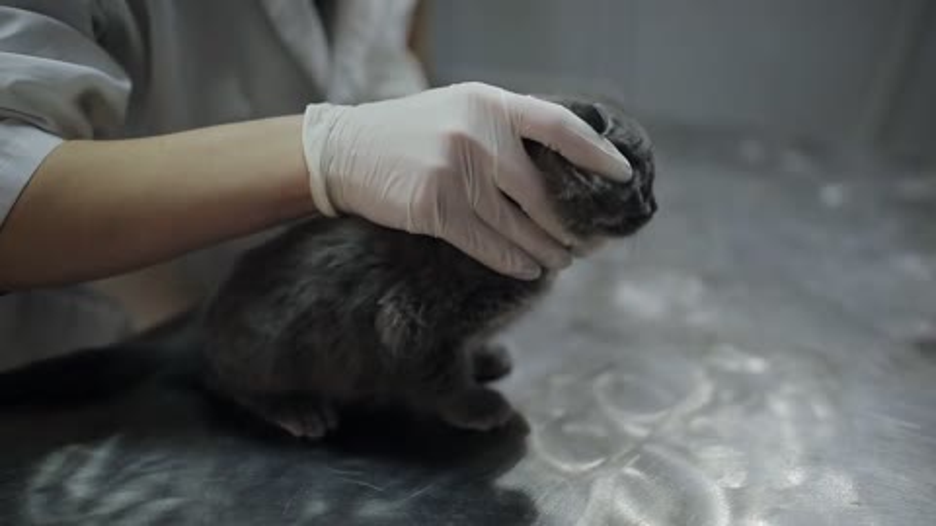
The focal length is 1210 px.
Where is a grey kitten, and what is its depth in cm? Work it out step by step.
Pixel: (396, 306)
Edges: (213, 388), (650, 189)
Size in pixels = √((650 - 213)² + (388 - 189)²) = 480 px
Real size ≈ 27.0 cm
Distance = focal length × real size / size in pixels = 1210 × 27.0 / 480 = 68.1 cm
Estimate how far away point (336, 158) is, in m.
0.667
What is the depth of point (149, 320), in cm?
80.6
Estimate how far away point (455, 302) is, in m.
0.676
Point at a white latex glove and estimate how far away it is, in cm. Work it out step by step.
Pixel: (455, 170)
Edges: (303, 143), (626, 178)
Size in pixels = √((626 - 303)² + (178 - 143)²) = 325 px
Real size ≈ 17.8 cm
Distance = focal length × real size / size in pixels = 1210 × 17.8 / 325 = 66.3 cm
